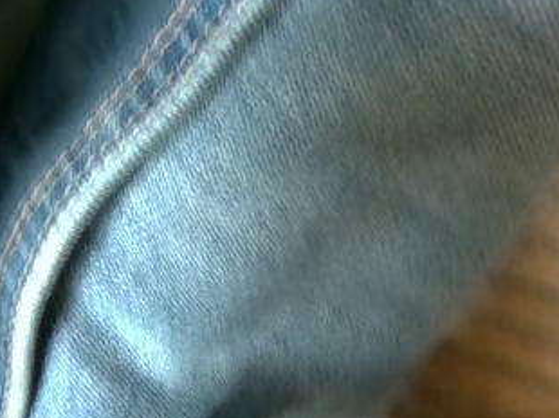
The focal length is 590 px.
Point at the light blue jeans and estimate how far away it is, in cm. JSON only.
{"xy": [293, 125], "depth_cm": 9.6}
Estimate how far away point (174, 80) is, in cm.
10.0
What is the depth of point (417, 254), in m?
0.10
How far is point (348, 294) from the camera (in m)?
0.10
